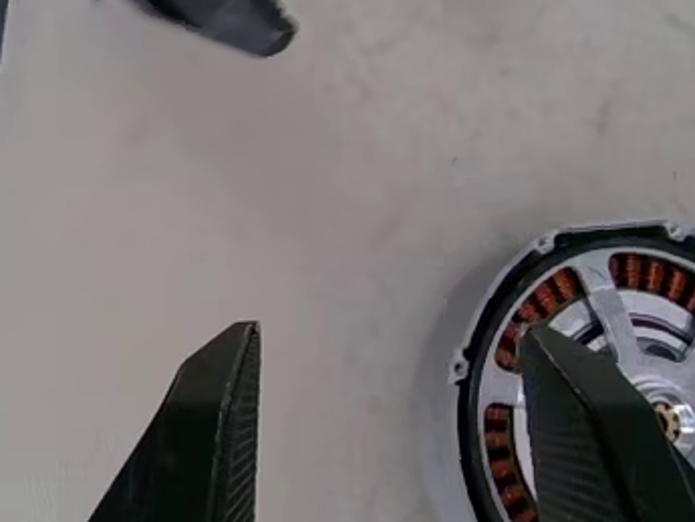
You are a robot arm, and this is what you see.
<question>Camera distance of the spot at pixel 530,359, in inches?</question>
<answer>About 3.8 inches.</answer>
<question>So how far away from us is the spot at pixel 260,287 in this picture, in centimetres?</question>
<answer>About 17.9 centimetres.</answer>
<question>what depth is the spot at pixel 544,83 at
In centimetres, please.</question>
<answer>About 21.2 centimetres.</answer>
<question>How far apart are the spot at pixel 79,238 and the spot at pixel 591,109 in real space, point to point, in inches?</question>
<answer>About 5.4 inches.</answer>
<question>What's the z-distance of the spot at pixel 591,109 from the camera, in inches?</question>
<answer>About 8.4 inches.</answer>
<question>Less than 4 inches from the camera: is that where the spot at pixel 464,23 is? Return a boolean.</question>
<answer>False</answer>
